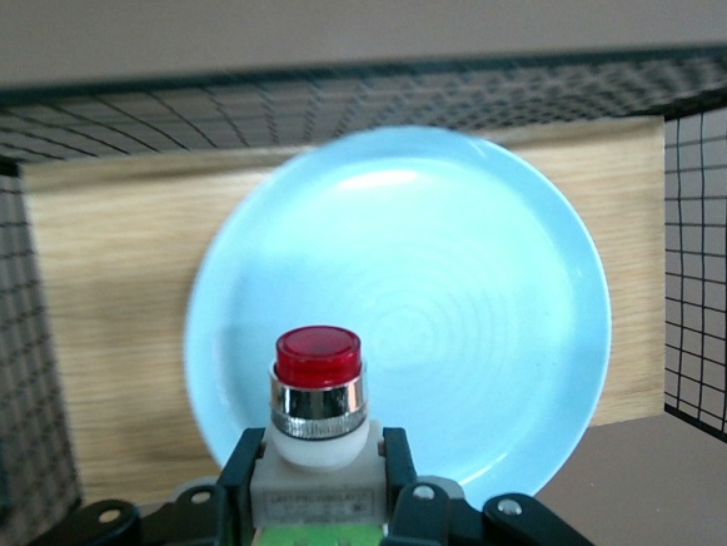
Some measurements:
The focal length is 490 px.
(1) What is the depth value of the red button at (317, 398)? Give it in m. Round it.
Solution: Close to 0.12 m.
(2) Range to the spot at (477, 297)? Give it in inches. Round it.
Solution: The spot at (477, 297) sits about 9 in away.
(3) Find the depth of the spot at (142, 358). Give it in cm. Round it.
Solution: 21 cm.
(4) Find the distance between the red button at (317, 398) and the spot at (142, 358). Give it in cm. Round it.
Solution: 12 cm
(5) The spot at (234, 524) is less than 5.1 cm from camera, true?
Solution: No
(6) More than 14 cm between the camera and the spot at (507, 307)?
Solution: Yes
